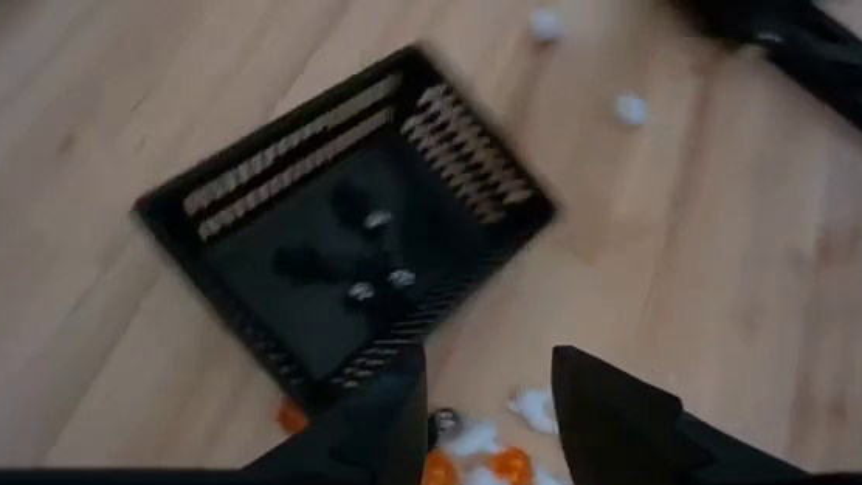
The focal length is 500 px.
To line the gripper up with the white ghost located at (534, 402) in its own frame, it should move 32 millimeters right and 101 millimeters down.
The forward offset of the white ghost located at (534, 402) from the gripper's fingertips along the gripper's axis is 142 millimeters.
